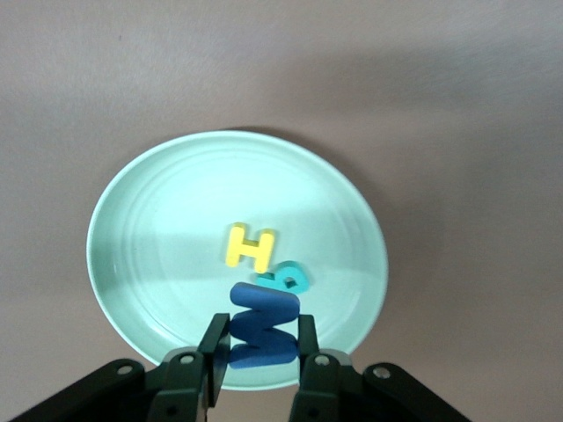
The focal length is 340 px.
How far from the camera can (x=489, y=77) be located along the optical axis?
201mm

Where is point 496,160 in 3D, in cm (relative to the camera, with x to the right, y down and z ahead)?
(13.8, -3.5, 22.0)

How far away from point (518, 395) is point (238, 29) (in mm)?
368

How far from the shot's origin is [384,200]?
23.2cm

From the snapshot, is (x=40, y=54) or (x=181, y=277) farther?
(x=181, y=277)

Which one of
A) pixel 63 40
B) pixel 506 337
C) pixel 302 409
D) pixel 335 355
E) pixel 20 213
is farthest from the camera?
pixel 506 337

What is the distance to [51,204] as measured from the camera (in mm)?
239

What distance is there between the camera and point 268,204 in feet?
0.754

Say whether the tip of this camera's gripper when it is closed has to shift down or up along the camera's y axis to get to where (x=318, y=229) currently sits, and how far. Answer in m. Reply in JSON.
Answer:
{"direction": "up", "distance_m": 0.052}

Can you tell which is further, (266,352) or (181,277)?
(181,277)

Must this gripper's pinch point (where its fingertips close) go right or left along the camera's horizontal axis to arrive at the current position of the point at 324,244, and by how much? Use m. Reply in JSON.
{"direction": "right", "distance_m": 0.038}

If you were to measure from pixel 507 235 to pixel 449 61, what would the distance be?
12.8cm

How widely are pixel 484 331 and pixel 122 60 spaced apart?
326mm

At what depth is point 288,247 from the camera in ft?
0.794

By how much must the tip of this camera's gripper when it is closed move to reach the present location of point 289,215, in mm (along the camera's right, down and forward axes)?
(14, -61, 68)

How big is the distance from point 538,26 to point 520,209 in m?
0.112

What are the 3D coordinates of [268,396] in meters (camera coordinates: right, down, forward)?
(-0.014, 0.165, 0.306)

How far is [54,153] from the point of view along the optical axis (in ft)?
0.738

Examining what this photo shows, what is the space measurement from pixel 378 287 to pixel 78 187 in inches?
8.50

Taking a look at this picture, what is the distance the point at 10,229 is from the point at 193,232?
136mm

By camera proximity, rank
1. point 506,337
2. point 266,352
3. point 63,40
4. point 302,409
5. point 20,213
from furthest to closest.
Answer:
1. point 506,337
2. point 20,213
3. point 63,40
4. point 266,352
5. point 302,409

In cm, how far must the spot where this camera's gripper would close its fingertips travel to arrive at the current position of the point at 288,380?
11.8

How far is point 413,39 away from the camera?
19.5cm

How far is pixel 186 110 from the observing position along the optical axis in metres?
0.213

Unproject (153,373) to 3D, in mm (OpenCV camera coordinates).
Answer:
(-45, 55, 117)

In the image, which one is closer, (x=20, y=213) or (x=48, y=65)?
(x=48, y=65)

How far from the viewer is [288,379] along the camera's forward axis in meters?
0.262
